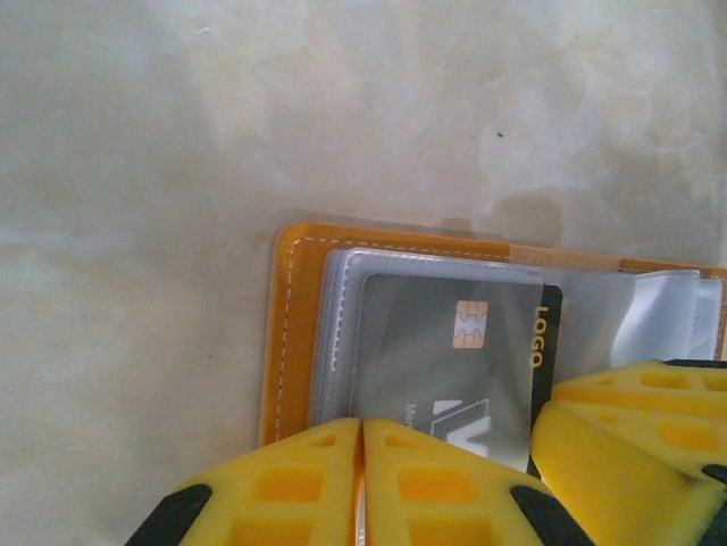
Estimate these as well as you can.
Give the 3D distance separating the spot at (342, 466) and the card holder seen at (278, 342). Use mm.
29 mm
I'd like the distance from the camera to the card holder seen at (278, 342). Use mm.
90 mm
Please report the distance between the lens and the table seen at (172, 171). Use mm.
79 mm
Kindly provide the distance between the table seen at (172, 171) and the spot at (151, 431). Use mm.
49 mm
In the actual world, the spot at (632, 305) is how far from the spot at (113, 67), in mm?
137 mm
Find the distance between the spot at (151, 431) and the camera. Use mm.
84 mm
